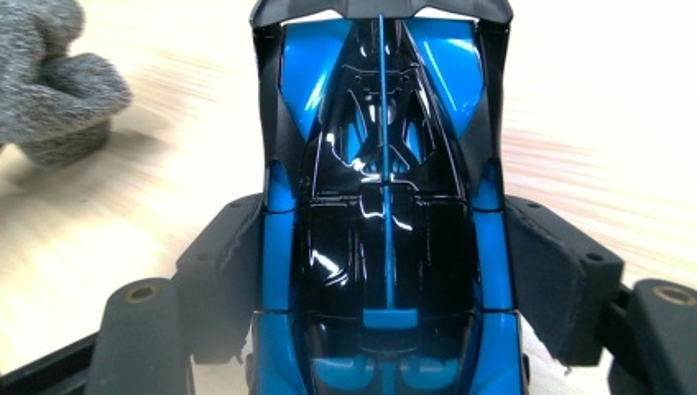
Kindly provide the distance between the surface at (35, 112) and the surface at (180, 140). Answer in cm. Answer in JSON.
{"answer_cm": 8}

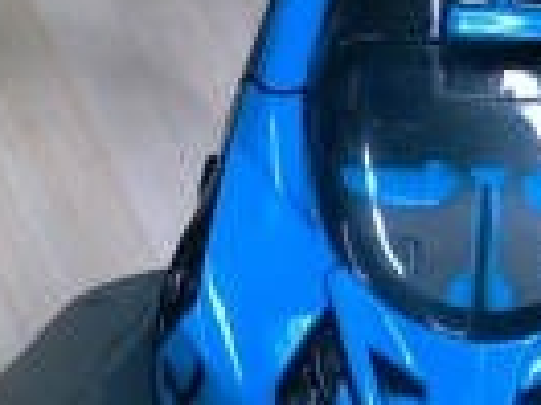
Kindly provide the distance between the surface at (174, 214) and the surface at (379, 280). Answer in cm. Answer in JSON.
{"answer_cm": 6}

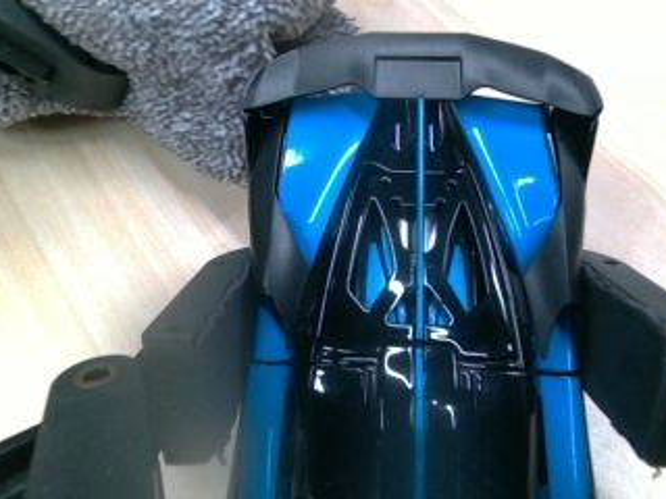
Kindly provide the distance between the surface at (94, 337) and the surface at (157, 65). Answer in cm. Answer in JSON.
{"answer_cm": 8}

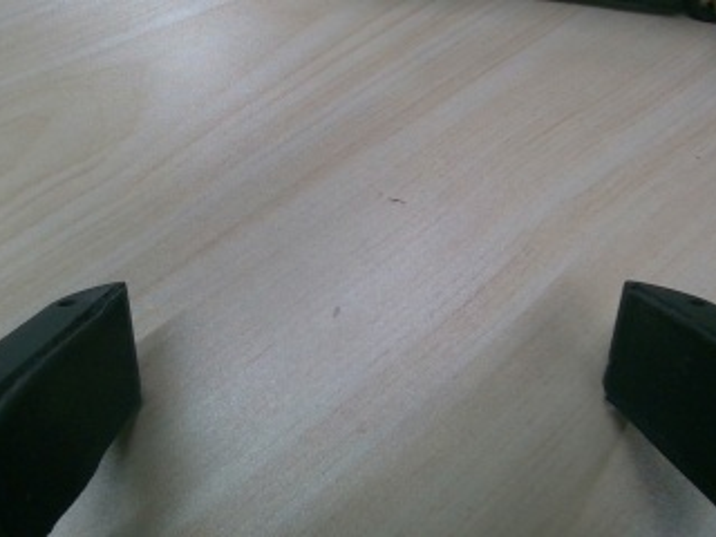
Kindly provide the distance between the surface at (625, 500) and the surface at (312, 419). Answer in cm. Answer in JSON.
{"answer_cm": 6}

